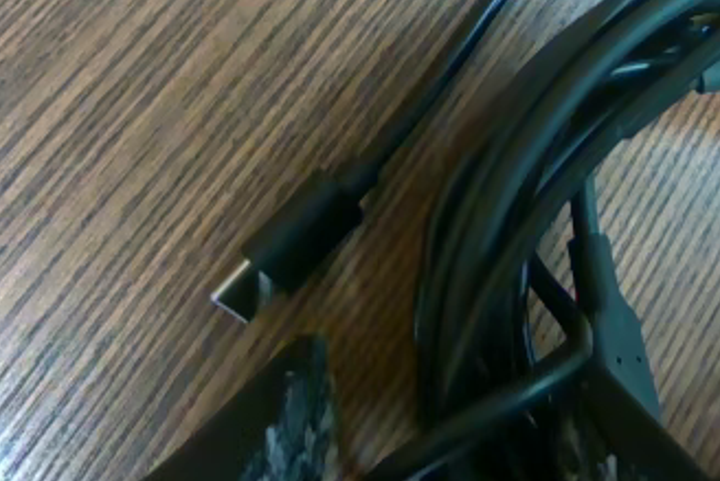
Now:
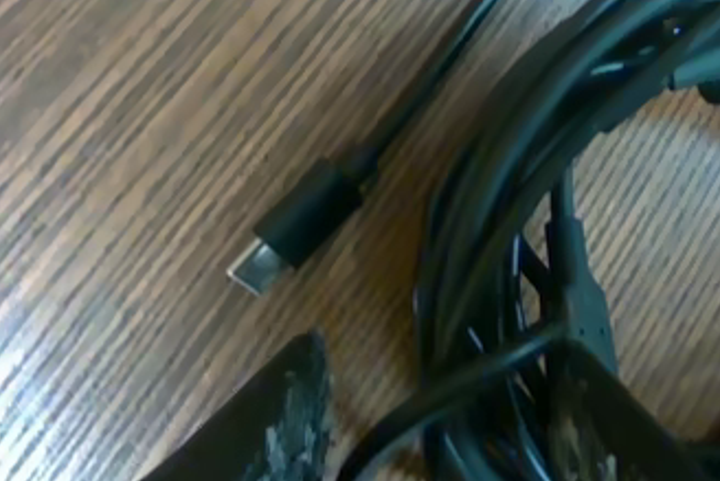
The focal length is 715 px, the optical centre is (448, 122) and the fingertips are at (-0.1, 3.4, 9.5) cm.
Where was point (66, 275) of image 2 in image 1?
[31, 304]
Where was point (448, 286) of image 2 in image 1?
[454, 310]
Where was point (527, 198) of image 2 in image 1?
[543, 211]
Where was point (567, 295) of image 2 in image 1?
[598, 321]
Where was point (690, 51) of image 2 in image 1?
out of view
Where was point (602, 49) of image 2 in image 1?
[625, 48]
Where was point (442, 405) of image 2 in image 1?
[449, 448]
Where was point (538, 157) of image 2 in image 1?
[554, 165]
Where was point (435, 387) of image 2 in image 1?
[442, 427]
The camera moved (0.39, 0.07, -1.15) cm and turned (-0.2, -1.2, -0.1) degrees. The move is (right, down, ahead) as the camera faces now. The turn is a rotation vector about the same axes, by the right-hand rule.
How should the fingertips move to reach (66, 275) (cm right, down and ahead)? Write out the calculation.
In image 1: (31, 304)
Lens distortion: small
With the camera's turn undone = (31, 304) rotated by (0.2, 1.2, 0.1) degrees = (51, 298)
Disparity in y = 298 - 275 = 23 px
Pixels from centre = 298 - 122 = 176 px
Depth = (focal length * move down - pixels from centre * move ahead) / disparity = (715 * 0.07 - 176 * (-1.15)) / 23 = (50.05 - (-202.4)) / 23 = 252.45 / 23 = 11.0 cm
Right of the camera = (x - centre x) * depth / focal length = (66 - 448) * 11.0 / 715 = -5.9 cm
Down from the camera = (y - centre y) * depth / focal length = (275 - 122) * 11.0 / 715 = 2.4 cm
From the fingertips = (right, down, depth) - fingertips = (-5.9, 2.4, 11.0) - (-0.1, 3.4, 9.5) = (-5.8, -1.0, 1.5) cm
Would closing now pinch that exact spot? no
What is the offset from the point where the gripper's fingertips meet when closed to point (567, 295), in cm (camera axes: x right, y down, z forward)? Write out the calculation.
In image 1: (598, 321)
Lens distortion: small
With the camera's turn undone = (598, 321) rotated by (0.2, 1.2, 0.1) degrees = (613, 320)
Disparity in x = 613 - 567 = 46 px
Pixels from centre = 613 - 448 = 165 px
Depth = (focal length * move right - pixels from centre * move ahead) / disparity = (715 * 0.39 - 165 * (-1.15)) / 46 = (278.85 - (-189.75)) / 46 = 468.6 / 46 = 10.2 cm
Right of the camera = (x - centre x) * depth / focal length = (567 - 448) * 10.2 / 715 = 1.7 cm
Down from the camera = (y - centre y) * depth / focal length = (295 - 122) * 10.2 / 715 = 2.5 cm
From the fingertips = (right, down, depth) - fingertips = (1.7, 2.5, 10.2) - (-0.1, 3.4, 9.5) = (1.8, -0.9, 0.7) cm
Would closing now pinch that exact spot? maybe
